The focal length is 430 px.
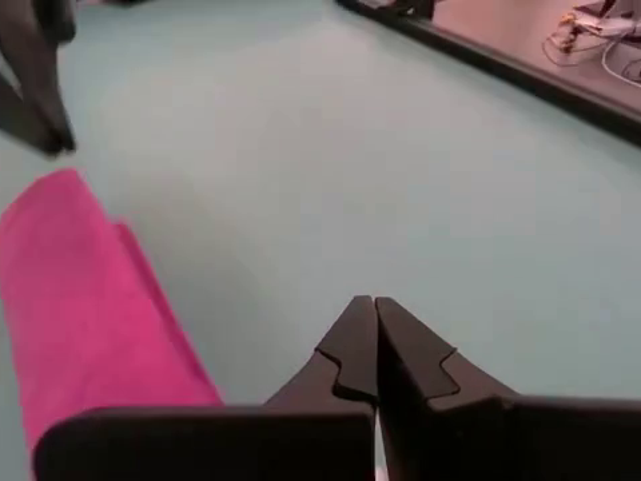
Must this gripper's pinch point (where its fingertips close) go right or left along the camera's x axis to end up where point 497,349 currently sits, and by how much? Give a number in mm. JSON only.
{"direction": "right", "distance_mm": 69}

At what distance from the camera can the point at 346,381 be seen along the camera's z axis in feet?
0.21

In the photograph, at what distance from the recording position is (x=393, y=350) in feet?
0.25

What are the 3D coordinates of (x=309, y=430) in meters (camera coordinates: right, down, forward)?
(-0.001, 0.015, 0.034)

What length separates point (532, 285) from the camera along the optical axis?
8.61 inches

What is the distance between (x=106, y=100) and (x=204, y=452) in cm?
42.9

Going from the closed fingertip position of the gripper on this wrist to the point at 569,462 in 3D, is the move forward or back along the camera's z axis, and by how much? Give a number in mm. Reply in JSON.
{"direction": "back", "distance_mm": 75}

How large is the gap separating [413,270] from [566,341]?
7.8 cm

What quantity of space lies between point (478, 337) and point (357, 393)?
158mm

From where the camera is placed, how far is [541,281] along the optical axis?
22.0 cm

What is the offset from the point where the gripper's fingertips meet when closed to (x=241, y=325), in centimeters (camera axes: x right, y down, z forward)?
(-5.0, 2.2, 10.2)

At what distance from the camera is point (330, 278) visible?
8.96 inches

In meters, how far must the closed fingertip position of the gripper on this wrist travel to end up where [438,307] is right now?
0.12

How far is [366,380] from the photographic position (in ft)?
0.21

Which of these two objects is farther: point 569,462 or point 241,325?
point 241,325

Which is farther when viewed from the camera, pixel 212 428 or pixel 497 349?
pixel 497 349

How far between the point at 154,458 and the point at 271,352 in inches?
6.68

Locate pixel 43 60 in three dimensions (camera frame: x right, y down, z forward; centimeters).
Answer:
(-8.9, -5.8, 13.9)

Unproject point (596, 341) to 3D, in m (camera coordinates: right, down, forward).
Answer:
(0.126, 0.046, 0.195)

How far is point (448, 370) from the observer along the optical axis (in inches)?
2.62

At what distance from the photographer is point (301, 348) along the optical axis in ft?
0.66

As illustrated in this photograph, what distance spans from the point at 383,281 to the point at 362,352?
154 millimetres

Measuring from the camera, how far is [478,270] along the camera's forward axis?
226mm

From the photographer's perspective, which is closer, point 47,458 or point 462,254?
point 47,458

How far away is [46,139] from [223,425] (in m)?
0.14
